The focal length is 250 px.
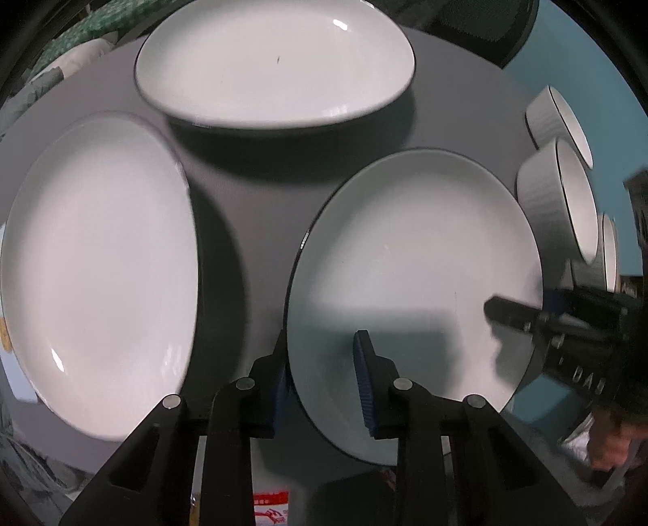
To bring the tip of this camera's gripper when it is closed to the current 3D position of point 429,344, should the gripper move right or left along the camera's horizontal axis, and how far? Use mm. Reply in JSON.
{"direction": "right", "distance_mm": 66}

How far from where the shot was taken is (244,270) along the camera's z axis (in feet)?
0.411

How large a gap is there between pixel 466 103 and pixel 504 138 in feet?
0.182

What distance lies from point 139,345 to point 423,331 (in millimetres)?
161

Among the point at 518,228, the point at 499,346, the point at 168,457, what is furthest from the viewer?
the point at 499,346

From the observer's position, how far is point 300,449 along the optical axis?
0.427 ft

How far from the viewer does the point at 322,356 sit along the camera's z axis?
0.379ft

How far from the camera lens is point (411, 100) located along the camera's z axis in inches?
5.90

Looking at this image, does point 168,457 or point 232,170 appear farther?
point 232,170

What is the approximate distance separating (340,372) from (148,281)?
0.111m

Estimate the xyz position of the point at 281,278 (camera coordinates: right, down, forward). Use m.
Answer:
(-0.022, 0.003, 0.130)

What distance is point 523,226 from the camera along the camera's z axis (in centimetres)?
12.9

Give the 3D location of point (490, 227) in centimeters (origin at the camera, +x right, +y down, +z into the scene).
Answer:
(11.5, -3.2, 14.1)

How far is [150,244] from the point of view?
106 mm

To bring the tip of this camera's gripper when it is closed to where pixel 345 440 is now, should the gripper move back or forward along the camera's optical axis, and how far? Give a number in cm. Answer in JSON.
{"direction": "back", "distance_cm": 2.5}

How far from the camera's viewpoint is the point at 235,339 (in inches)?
4.88

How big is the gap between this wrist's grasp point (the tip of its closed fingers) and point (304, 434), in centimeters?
6.6

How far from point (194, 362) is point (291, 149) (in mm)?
132

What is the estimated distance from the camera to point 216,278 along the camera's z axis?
0.400 ft

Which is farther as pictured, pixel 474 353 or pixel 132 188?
pixel 474 353

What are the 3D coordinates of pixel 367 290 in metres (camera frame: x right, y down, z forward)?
(0.023, 0.009, 0.127)

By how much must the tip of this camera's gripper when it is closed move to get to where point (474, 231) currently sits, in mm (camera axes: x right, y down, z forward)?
(101, -62, 12)

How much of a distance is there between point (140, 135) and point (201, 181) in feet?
0.156

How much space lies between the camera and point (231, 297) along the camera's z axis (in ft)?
0.406

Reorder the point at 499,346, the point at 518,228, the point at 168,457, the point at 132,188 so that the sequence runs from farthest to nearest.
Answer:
1. the point at 499,346
2. the point at 518,228
3. the point at 132,188
4. the point at 168,457

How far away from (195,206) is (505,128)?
29.3cm
